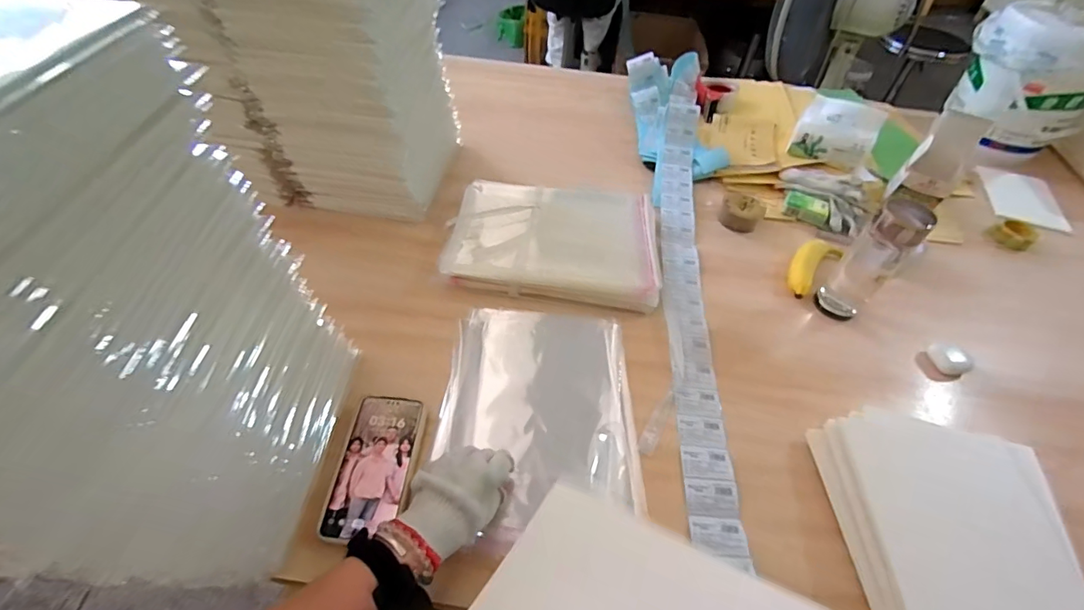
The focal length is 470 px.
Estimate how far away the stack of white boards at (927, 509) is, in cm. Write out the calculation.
Opposite edges: (806, 433), (1083, 609)
Physical size across the line of sight ~ 34.5 cm
Size in the image = sqrt((1083 - 806)**2 + (609 - 433)**2) = 328 px
Depth = focal length * physical size / size in the image = 470 * 34.5 / 328 = 49.4 cm
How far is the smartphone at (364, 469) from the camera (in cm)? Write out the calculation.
Opposite edges: (391, 397), (344, 543)
Physical size across the line of sight ~ 17.4 cm
Size in the image = sqrt((391 - 344)**2 + (543 - 397)**2) = 153 px
Depth = focal length * physical size / size in the image = 470 * 17.4 / 153 = 53.5 cm
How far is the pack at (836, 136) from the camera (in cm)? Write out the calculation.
Opposite edges: (797, 120), (874, 146)
Physical size across the line of sight ~ 16.2 cm
Size in the image = sqrt((874 - 797)**2 + (146 - 120)**2) = 81 px
Depth = focal length * physical size / size in the image = 470 * 16.2 / 81 = 94.0 cm
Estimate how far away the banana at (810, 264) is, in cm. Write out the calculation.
Opposite edges: (836, 245), (793, 295)
Physical size across the line of sight ~ 10.8 cm
Size in the image = sqrt((836 - 793)**2 + (295 - 245)**2) = 66 px
Depth = focal length * physical size / size in the image = 470 * 10.8 / 66 = 76.9 cm
